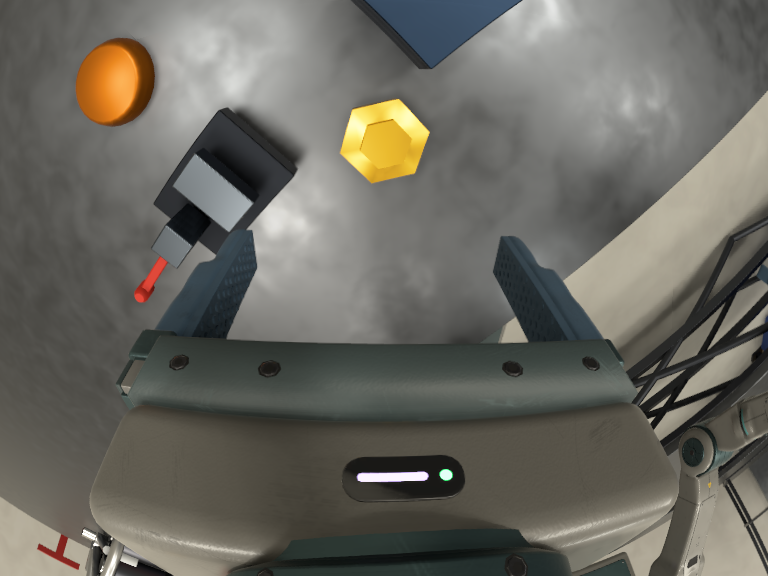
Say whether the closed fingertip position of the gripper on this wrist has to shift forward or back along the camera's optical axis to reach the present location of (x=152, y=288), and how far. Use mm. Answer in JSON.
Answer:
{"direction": "forward", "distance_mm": 193}

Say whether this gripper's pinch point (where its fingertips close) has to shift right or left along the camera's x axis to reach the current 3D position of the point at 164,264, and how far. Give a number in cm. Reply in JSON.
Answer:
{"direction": "left", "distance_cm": 22.2}

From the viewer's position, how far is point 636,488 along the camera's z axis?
47 mm

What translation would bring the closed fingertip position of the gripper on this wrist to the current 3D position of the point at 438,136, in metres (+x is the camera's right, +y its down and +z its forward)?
(0.066, -0.159, 0.235)

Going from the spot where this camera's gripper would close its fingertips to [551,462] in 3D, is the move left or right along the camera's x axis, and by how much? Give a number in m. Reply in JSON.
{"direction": "right", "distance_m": 0.031}

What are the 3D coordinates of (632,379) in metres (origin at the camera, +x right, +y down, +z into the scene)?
(1.370, 0.504, 1.662)

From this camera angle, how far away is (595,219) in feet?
1.550

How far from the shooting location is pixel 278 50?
0.327 m

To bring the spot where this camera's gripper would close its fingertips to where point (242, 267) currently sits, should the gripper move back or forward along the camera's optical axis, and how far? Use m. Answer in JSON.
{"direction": "back", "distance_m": 0.023}

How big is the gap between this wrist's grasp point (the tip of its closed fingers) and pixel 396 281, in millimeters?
342

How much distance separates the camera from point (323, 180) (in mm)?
417

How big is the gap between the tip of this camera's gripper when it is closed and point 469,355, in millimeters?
94

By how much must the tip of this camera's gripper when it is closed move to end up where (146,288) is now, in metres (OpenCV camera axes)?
(-0.256, 0.017, 0.180)

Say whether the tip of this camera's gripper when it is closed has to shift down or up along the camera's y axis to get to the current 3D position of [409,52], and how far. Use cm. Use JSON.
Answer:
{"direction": "up", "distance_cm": 20.0}

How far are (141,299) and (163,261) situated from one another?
0.057 m

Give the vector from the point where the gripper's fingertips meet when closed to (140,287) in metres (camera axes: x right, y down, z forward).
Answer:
(-0.263, 0.016, 0.178)

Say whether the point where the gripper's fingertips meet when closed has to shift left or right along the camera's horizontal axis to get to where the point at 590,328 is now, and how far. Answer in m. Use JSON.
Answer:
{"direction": "right", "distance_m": 0.070}

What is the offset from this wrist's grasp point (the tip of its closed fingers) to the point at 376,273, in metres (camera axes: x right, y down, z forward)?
(-0.007, -0.003, 0.331)
